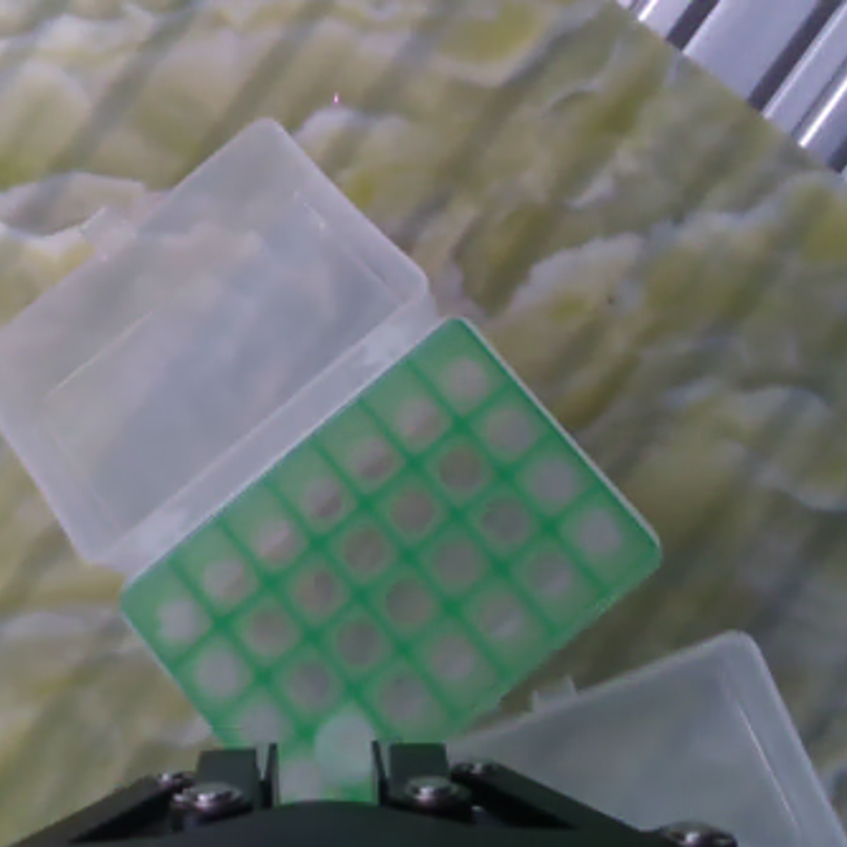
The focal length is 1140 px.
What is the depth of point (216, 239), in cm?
43.5
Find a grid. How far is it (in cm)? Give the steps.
Pixel: (422, 554)
Edges: (213, 726), (564, 433)
Span in pixels = sqrt((564 - 213)**2 + (726 - 433)**2) = 457 px
Actual span ~ 12.2 cm
Distance from the camera = focal length * actual span / span in pixels = 1140 * 12.2 / 457 = 30.4 cm
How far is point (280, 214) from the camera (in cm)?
43.5
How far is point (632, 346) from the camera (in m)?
0.443
